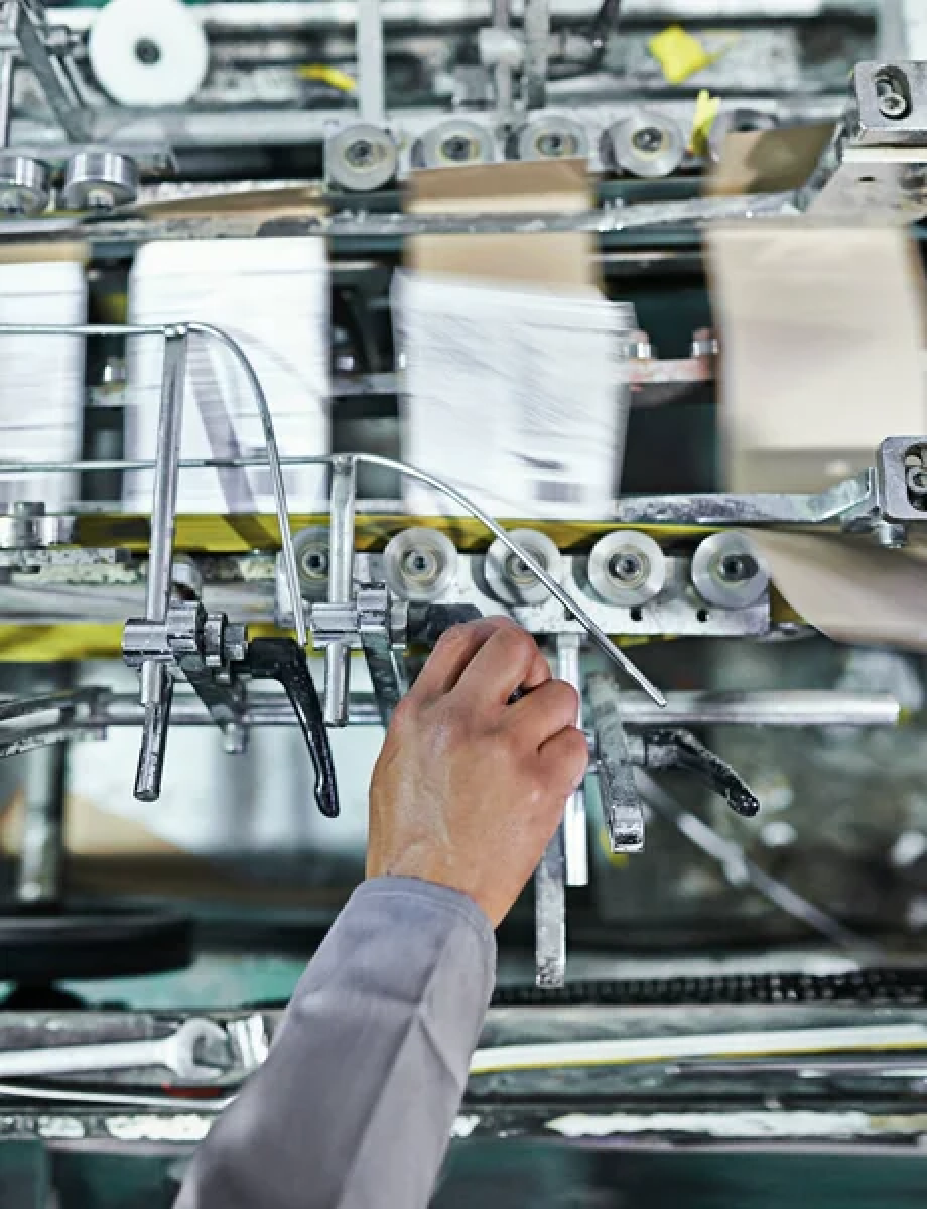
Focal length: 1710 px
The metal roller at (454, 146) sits 0.869 metres from the camera.
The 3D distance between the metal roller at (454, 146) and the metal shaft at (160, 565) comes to 0.293 metres.
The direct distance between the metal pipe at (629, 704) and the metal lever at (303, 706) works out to 0.167 metres.
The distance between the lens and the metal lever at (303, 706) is 0.731 metres.
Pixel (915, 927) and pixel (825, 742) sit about 0.126 metres from each other.
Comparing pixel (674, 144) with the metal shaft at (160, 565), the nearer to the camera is the metal shaft at (160, 565).
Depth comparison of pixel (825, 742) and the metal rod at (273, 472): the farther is pixel (825, 742).
